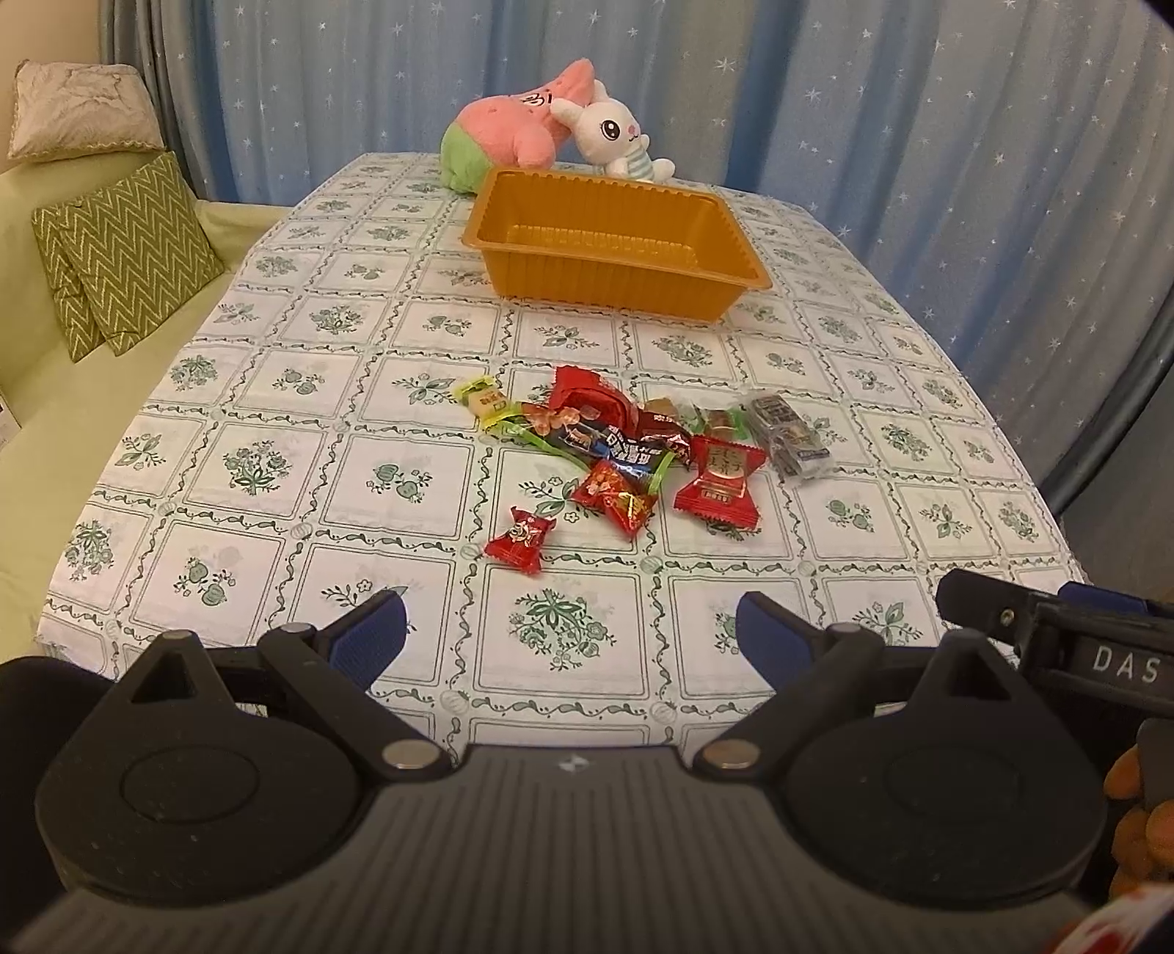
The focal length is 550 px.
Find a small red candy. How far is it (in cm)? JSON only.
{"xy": [519, 540], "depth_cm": 29.1}
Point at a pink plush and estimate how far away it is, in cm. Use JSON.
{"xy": [514, 133], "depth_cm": 58.2}
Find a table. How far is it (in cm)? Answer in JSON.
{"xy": [243, 470], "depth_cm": 31.2}
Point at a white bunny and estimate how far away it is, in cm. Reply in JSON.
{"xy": [617, 140], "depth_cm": 62.7}
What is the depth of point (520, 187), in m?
0.562
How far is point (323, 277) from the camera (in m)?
0.481
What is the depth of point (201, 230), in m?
1.007
